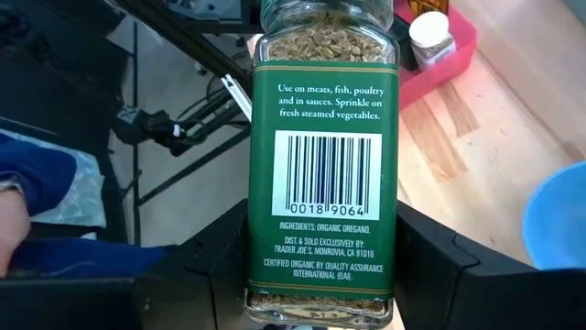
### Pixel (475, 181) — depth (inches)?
The depth is 15.6 in.

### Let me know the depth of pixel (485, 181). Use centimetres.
Around 39.0 cm.

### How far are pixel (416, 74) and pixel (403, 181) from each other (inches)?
Roughly 6.9 in.

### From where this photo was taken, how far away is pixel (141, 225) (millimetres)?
It's 2141 mm away.

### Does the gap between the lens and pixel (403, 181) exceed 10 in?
Yes

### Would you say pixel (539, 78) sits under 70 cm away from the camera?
Yes

